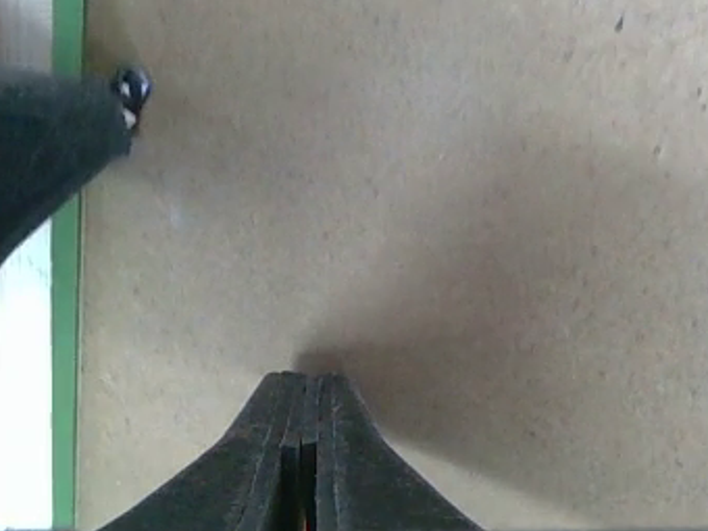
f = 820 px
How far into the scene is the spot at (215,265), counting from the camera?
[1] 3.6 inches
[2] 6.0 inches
2
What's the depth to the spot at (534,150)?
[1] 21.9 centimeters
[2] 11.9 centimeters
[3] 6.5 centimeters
2
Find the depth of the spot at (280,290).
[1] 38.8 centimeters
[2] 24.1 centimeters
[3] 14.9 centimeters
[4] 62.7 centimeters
3
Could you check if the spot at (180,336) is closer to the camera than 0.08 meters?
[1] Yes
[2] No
2
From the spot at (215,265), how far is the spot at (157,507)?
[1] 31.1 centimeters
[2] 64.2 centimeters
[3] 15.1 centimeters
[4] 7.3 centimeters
4
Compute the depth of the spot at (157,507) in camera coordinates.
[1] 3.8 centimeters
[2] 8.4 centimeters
2
